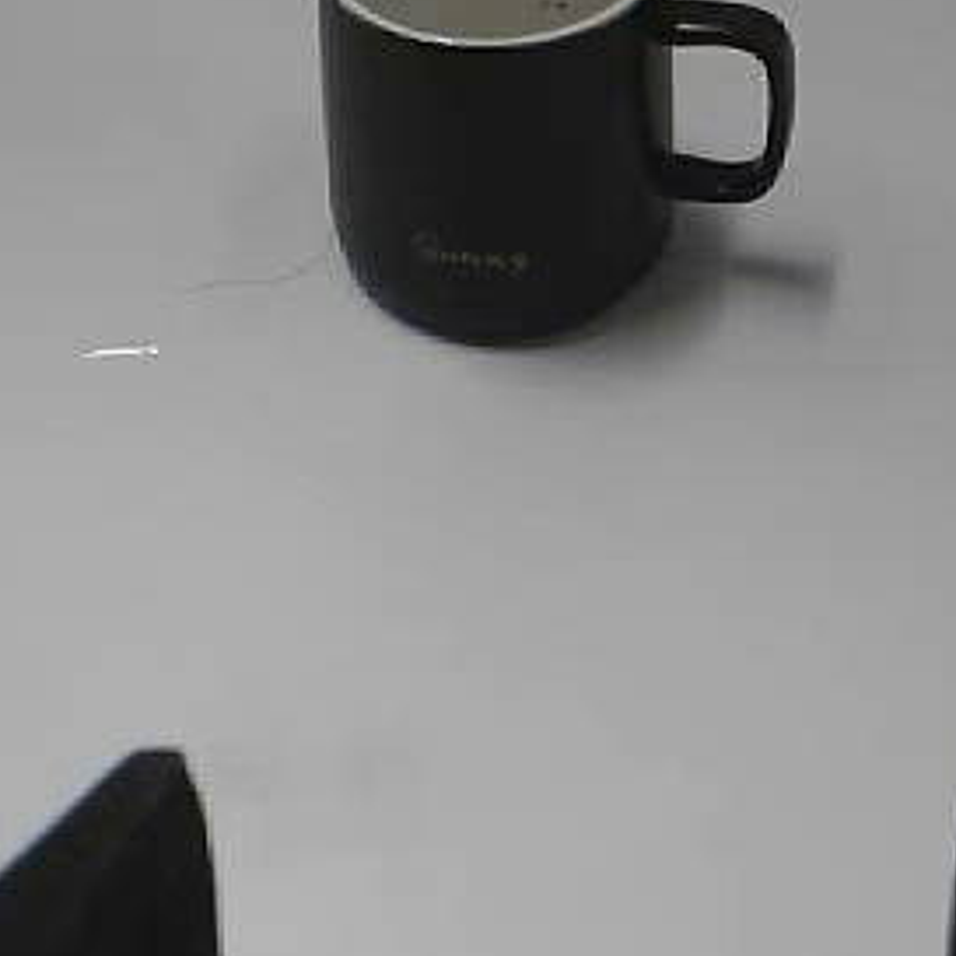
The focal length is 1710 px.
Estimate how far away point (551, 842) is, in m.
0.346
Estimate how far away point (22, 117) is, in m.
0.475
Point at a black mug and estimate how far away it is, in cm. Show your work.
Position in the image: (495, 89)
Opposite edges: (322, 112), (797, 81)
Size in pixels = √((797 − 322)² + (112 − 81)²) = 476 px
Real size ≈ 11.1 cm
Depth = focal length × real size ÷ size in pixels = 1710 × 11.1 ÷ 476 = 39.9 cm
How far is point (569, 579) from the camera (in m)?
0.385
